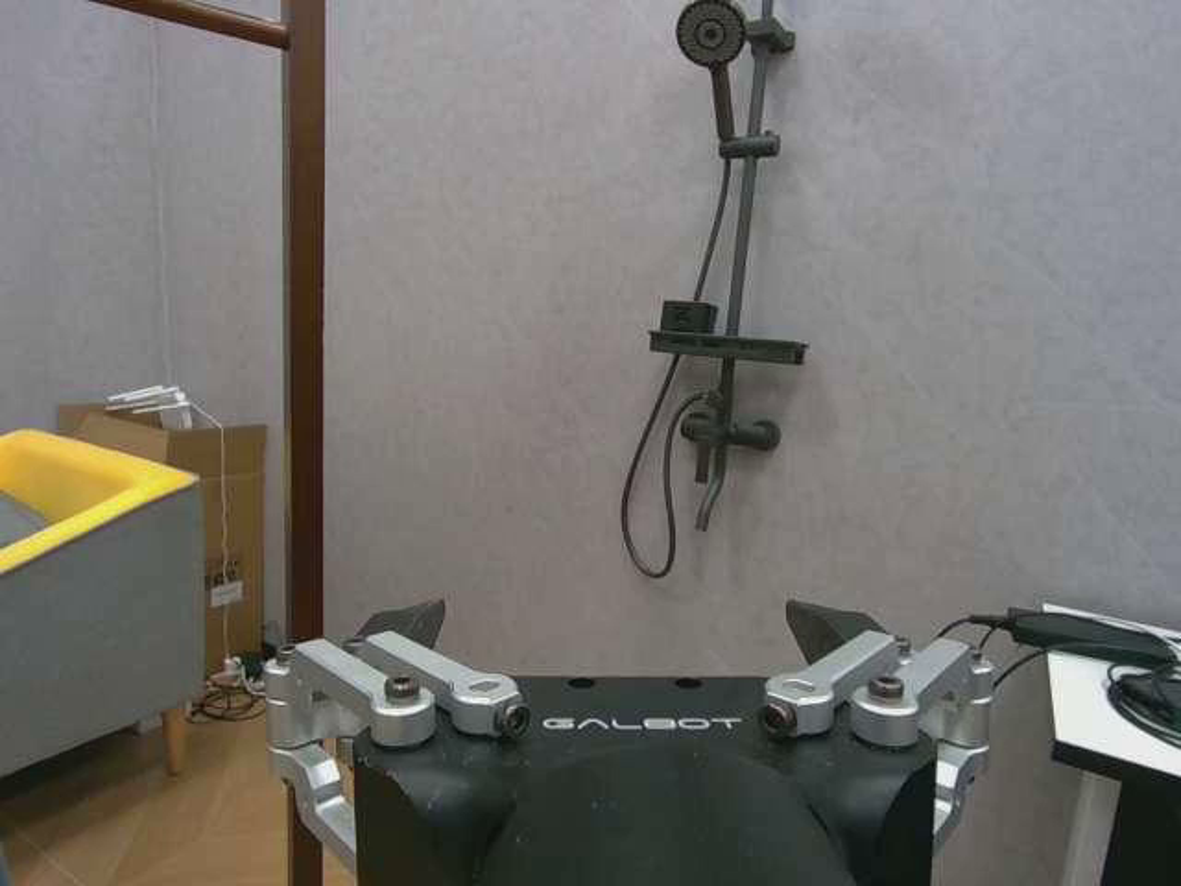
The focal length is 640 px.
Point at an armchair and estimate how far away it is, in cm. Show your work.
Location: (93, 591)
Edges: (102, 447), (102, 735)
Apparent size = 735 - 447 = 288 px
Actual size ≈ 62.2 cm
Distance = focal length × actual size / apparent size = 640 × 62.2 / 288 = 138.2 cm
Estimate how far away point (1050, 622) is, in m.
0.85
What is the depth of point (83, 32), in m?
1.72
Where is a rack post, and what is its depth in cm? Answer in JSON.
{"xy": [305, 314], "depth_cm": 66.6}
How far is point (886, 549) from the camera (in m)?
1.10
